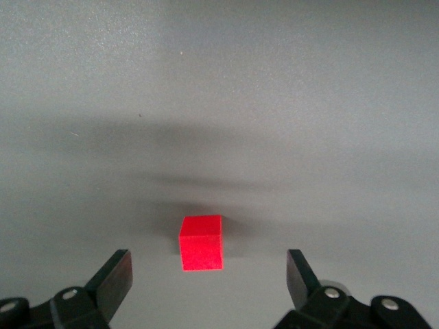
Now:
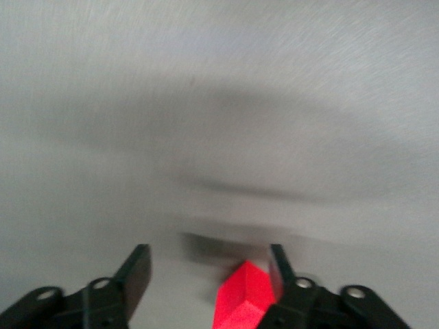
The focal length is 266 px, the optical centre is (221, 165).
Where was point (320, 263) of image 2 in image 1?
[237, 231]
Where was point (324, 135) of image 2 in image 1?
[227, 144]
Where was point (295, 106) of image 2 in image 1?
[207, 127]
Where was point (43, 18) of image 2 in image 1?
[38, 75]
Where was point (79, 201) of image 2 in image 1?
[65, 198]
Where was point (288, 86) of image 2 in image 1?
[201, 115]
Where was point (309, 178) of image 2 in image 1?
[222, 172]
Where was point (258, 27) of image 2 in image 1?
[179, 80]
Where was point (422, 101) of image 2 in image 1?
[283, 121]
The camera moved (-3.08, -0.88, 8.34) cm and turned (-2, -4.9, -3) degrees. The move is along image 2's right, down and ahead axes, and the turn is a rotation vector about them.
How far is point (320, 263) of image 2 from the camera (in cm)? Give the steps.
In image 1: (237, 231)
Lens distortion: small
Corrected for the turn = (237, 231) rotated by (2, 4.9, 3) degrees = (257, 223)
Shift in x = 257 - 320 = -63 px
Pixels from centre = 257 - 221 = 36 px
Depth = (focal length * move right - pixels from centre * move ahead) / shift = (266 * (-3.08) - 36 * 8.34) / (-63) = (-819.28 - 300.24) / (-63) = -1119.52 / (-63) = 17.8 cm
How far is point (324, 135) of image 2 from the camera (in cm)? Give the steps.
In image 1: (227, 144)
Lens distortion: small
Corrected for the turn = (227, 144) rotated by (2, 4.9, 3) degrees = (251, 135)
Shift in x = 251 - 324 = -73 px
Pixels from centre = 251 - 221 = 30 px
Depth = (focal length * move right - pixels from centre * move ahead) / shift = (266 * (-3.08) - 30 * 8.34) / (-73) = (-819.28 - 250.2) / (-73) = -1069.48 / (-73) = 14.7 cm
